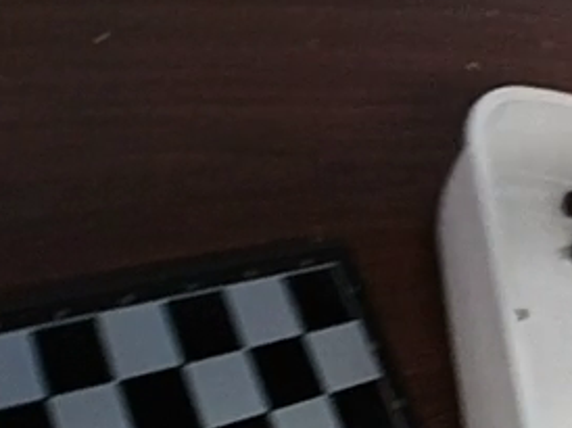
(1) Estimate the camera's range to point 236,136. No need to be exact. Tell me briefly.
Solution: 407mm or so.
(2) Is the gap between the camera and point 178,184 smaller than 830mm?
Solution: Yes.
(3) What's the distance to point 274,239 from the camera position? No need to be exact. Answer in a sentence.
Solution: It's roughly 379mm from the lens.
